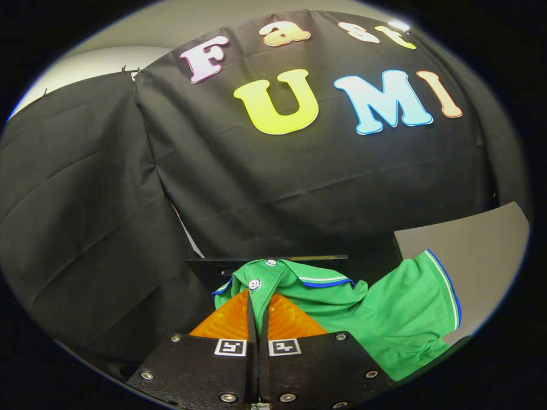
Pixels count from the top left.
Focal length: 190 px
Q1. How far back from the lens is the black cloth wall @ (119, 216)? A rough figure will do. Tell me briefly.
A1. Along the camera's viewing axis, the black cloth wall @ (119, 216) is 57 centimetres out.

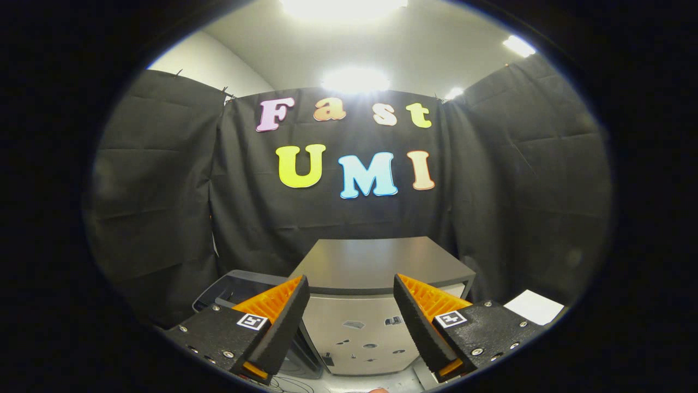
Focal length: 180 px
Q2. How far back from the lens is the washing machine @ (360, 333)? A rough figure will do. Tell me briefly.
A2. Along the camera's viewing axis, the washing machine @ (360, 333) is 30 centimetres out.

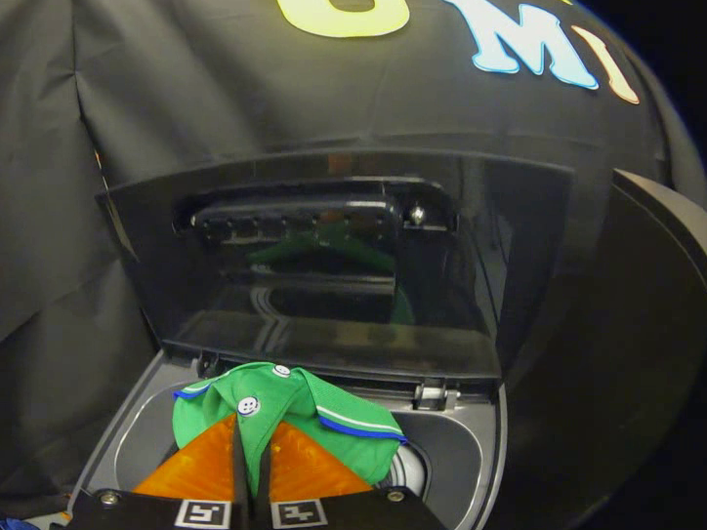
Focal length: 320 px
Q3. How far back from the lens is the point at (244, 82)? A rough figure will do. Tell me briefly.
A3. Along the camera's viewing axis, the point at (244, 82) is 54 centimetres out.

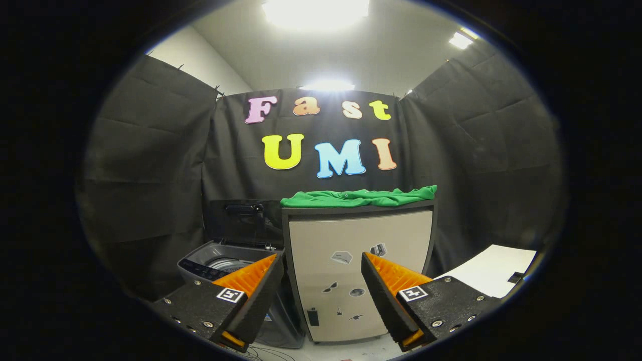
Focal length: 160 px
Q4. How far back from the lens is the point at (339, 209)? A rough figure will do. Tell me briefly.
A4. Along the camera's viewing axis, the point at (339, 209) is 35 centimetres out.

